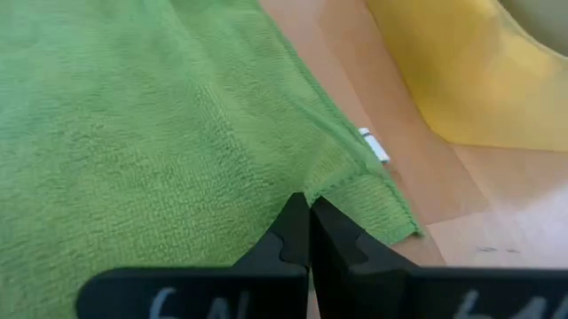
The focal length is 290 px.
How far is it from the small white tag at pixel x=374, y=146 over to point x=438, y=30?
Around 7.7 centimeters.

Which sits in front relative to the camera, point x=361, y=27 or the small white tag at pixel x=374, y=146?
The small white tag at pixel x=374, y=146.

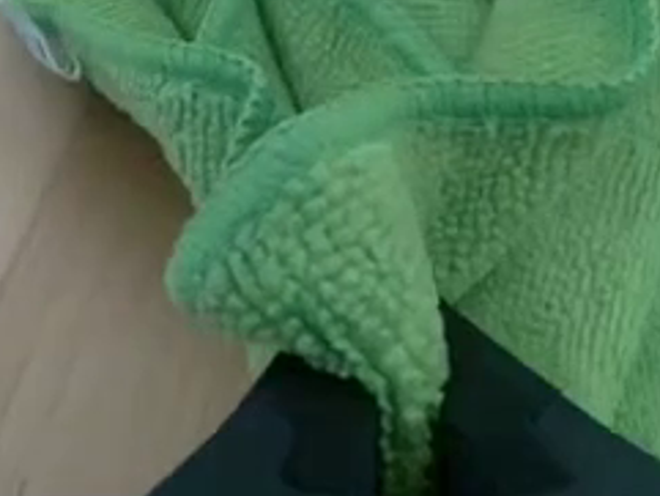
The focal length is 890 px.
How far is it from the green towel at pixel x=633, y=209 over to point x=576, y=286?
Around 1.7 centimeters.

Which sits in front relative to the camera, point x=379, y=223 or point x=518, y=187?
Point x=379, y=223.

